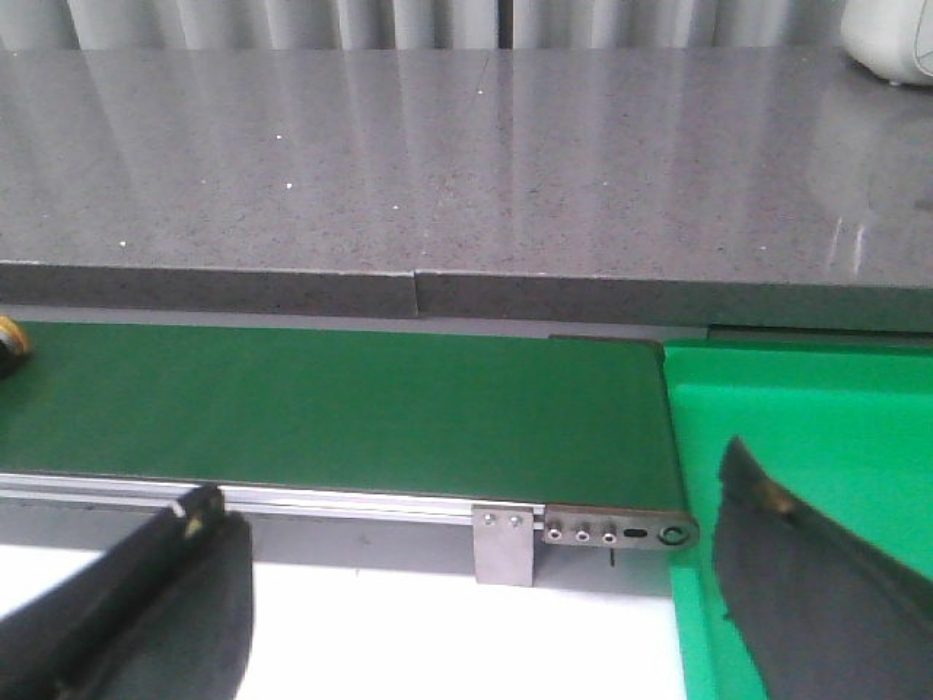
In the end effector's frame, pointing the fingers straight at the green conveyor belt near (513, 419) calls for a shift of 27 millimeters to the right and 135 millimeters down.
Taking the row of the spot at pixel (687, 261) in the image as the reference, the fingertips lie below it.
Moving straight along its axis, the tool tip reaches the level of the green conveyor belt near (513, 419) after 299 millimeters.
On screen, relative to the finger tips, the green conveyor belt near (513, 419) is higher.
